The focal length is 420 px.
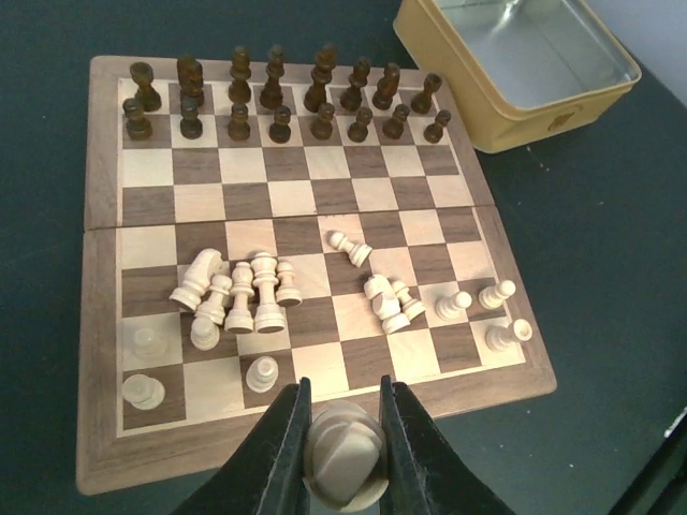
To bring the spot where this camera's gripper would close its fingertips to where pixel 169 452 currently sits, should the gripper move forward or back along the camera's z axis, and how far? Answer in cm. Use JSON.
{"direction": "forward", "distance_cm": 12.0}

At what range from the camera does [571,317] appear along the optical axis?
0.338 m

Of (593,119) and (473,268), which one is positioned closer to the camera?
(473,268)

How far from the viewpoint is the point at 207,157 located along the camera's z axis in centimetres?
28.9

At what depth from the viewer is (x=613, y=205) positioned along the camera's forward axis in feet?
1.317

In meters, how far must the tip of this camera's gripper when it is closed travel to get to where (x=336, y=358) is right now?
0.162

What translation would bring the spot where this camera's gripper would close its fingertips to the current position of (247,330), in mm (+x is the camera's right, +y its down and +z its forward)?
(-57, 7, 146)

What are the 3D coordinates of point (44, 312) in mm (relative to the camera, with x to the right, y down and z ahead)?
(-180, 31, 249)

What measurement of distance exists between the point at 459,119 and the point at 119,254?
28.5 centimetres

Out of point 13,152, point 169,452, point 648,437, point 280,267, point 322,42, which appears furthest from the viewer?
point 322,42

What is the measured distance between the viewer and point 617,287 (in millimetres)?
362

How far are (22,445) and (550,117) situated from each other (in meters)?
0.450

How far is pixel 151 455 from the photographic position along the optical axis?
21.3 cm

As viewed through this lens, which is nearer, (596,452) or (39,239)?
(39,239)

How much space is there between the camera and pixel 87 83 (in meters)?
0.318

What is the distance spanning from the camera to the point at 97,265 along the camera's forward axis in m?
0.243

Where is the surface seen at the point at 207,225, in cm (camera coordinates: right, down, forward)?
(-8.8, -2.2, 26.8)

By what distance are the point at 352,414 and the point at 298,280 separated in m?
0.199

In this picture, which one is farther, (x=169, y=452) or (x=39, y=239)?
(x=39, y=239)

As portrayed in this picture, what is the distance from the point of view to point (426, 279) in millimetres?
291

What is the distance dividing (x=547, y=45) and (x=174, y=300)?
487 mm

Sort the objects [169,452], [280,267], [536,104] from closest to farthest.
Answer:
[169,452] → [280,267] → [536,104]

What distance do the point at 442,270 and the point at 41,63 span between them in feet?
1.107

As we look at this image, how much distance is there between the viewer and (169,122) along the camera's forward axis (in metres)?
0.293

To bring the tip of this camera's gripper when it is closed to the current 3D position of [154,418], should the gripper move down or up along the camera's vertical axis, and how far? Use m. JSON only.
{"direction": "down", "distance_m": 0.050}

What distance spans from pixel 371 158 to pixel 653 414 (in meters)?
0.292

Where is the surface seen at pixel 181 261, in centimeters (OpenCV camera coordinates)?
(-9.9, 0.0, 25.6)
